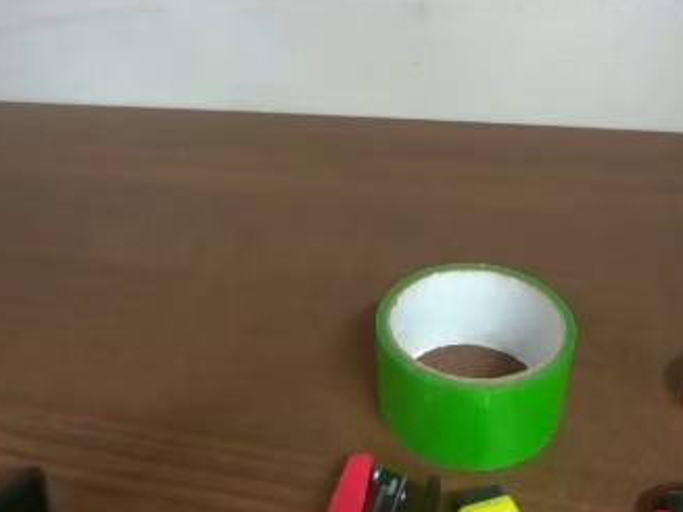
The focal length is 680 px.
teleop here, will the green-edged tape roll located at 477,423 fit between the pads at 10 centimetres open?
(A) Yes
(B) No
A
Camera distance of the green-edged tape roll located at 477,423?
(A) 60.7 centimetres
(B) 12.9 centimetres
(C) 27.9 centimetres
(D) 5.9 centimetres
C
